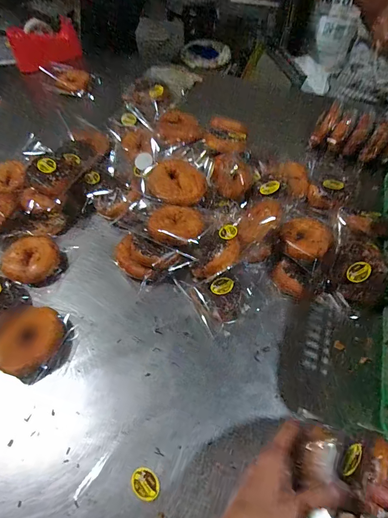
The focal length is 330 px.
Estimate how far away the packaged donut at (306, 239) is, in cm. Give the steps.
Edges: (280, 236), (333, 236)
Real size ≈ 9.4 cm
Size in the image = 333 - 280 = 53 px
Depth = focal length × real size / size in the image = 330 × 9.4 / 53 = 58.5 cm
